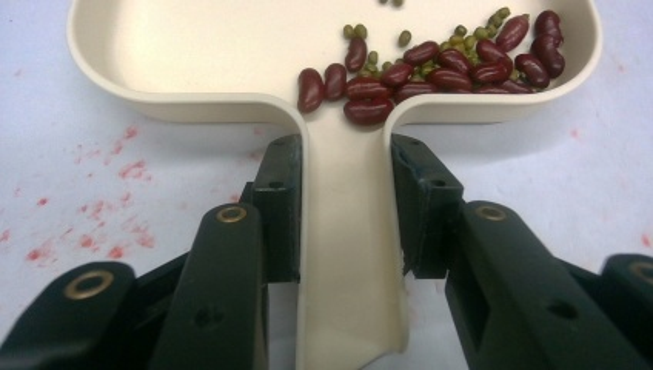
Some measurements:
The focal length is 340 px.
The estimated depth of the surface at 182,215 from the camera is 11.2 cm.
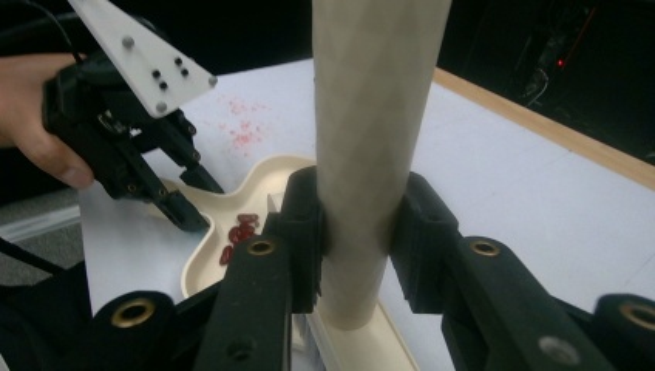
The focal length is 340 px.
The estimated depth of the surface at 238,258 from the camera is 6.7 cm.
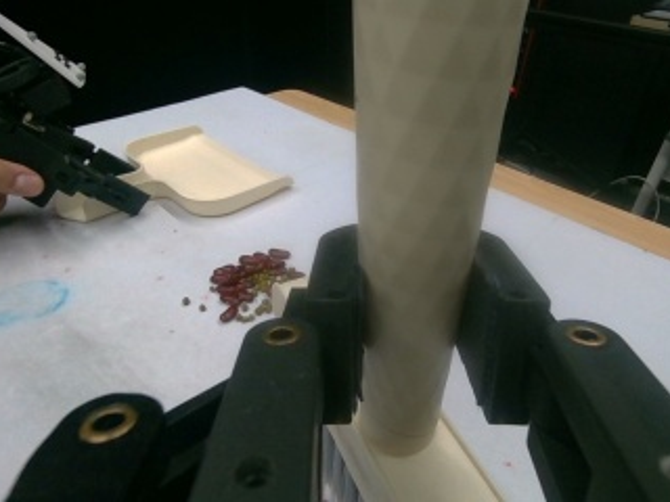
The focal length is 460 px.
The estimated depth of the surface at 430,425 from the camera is 12.4 cm.
